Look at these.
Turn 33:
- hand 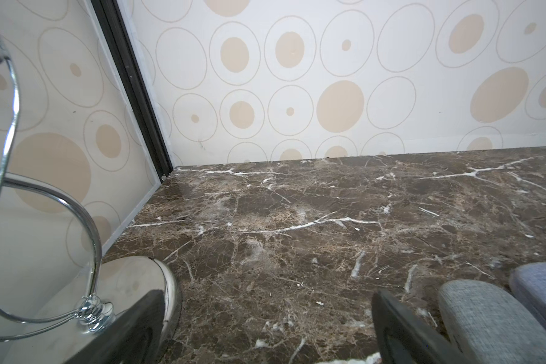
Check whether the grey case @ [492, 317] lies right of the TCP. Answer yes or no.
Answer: Yes
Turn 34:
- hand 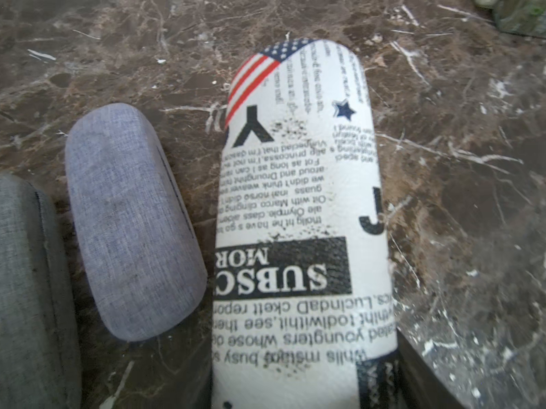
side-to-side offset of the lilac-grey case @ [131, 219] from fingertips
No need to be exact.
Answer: About 107 mm to the left.
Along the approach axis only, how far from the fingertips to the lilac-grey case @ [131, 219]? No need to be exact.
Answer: The lilac-grey case @ [131, 219] is 61 mm ahead.
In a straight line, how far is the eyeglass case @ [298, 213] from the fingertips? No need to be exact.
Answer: Estimated at 52 mm.
